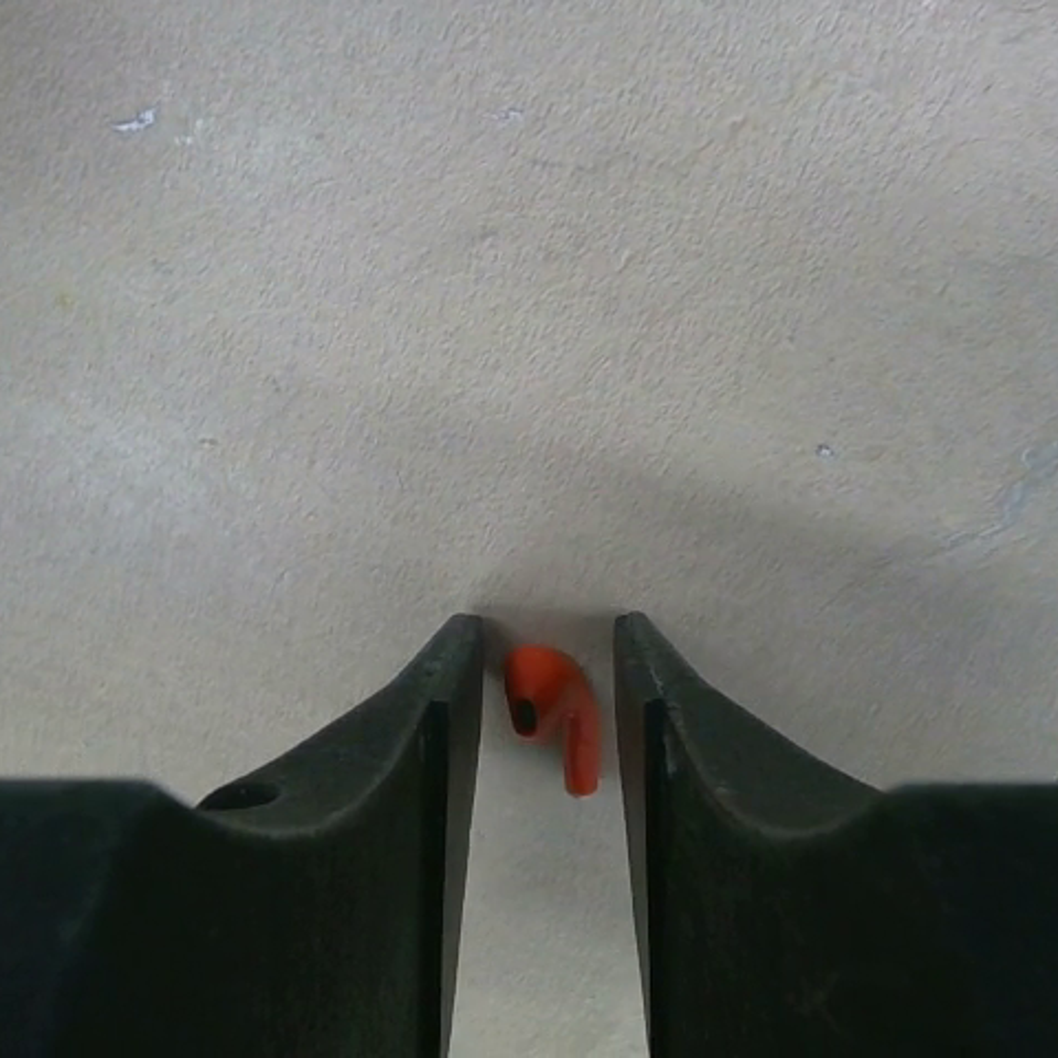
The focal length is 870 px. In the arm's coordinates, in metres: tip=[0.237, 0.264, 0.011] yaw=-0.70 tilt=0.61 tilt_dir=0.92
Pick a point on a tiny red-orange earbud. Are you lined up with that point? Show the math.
Tiny red-orange earbud: pixel (547, 684)
Spot straight below the gripper: (548, 626)
Offset right in the picture ≈ 0.000 m
Offset up in the picture ≈ -0.011 m
Picture right, in the arm's axes = (cos(yaw), sin(yaw)) = (cos(-0.70), sin(-0.70)) = (0.765, -0.644)
Picture up, in the arm's axes = (-sin(yaw), cos(yaw)) = (0.644, 0.765)
Move = offset right × picture right + offset up × picture up = 0.000 × (0.765, -0.644) + (-0.011) × (0.644, 0.765) = (-0.007, -0.008) m
Target = tip + move = (0.237, 0.264) + (-0.007, -0.008) = (0.230, 0.256) m
Length of the move = √((-0.007)² + (-0.008)²) = 0.011 m
Lined up (within 0.02 m)? 0.011 < 0.02, so yes
